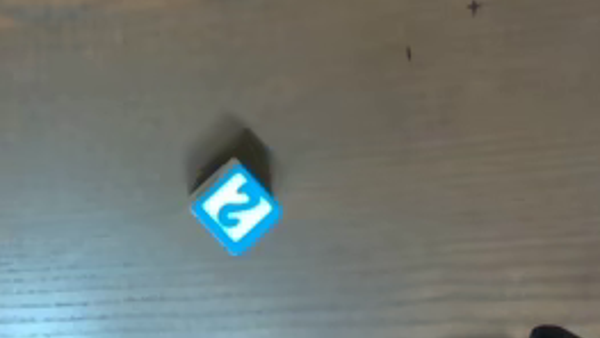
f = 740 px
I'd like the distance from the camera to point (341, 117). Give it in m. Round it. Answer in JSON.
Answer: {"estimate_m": 0.36}
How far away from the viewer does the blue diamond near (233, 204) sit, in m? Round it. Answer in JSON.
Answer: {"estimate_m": 0.33}
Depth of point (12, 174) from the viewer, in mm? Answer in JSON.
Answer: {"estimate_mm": 338}
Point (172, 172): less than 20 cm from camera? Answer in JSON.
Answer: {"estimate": false}
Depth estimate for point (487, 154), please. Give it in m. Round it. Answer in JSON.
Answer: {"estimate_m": 0.38}
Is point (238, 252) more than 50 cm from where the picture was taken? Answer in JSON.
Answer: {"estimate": false}
